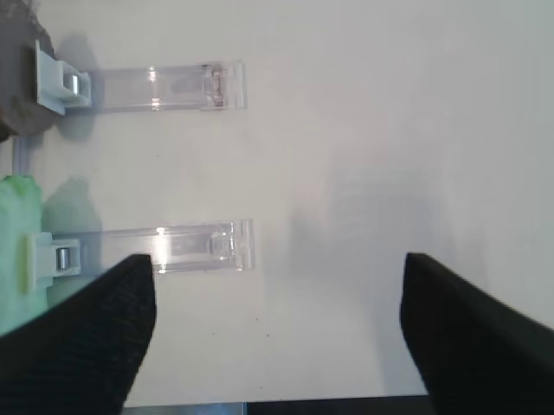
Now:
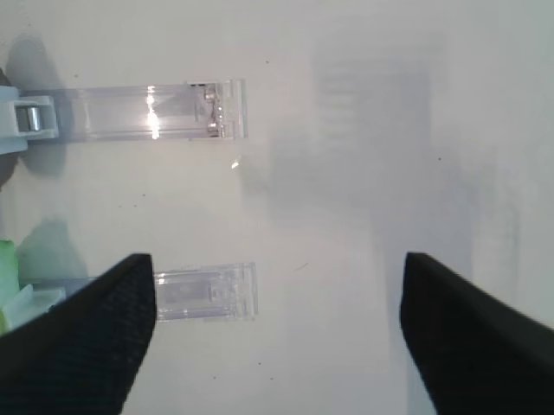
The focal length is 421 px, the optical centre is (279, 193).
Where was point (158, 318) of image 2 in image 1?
[163, 271]
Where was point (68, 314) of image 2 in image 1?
on the gripper
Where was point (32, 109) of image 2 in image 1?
[74, 77]
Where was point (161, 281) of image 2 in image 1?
[167, 236]
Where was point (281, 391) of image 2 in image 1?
[277, 348]
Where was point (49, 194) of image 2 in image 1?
[77, 155]
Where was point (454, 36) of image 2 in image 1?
[411, 30]
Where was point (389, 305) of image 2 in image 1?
[376, 259]
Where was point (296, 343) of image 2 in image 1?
[291, 297]
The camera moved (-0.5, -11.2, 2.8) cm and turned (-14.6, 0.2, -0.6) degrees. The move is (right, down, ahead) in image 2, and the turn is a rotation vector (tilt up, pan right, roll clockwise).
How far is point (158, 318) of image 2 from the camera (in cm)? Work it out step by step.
Same point in image 1: (163, 271)
Lens distortion: small
Corrected for the turn = (163, 271) rotated by (14.6, -0.2, 0.6) degrees = (163, 162)
Shift in y = 162 − 318 = -156 px
Pixels from centre = 162 − 193 = -31 px
Depth = (focal length × move down − pixels from centre × move ahead) / shift = (421 × (-11.2) − (-31) × 2.8) / (-156) = (-4715.2 − (-86.8)) / (-156) = -4628.4 / (-156) = 29.7 cm
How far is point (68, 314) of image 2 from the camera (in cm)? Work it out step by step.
Same point in image 1: it moves with the camera, so can't triangulate
Depth ≈ 8.5 cm
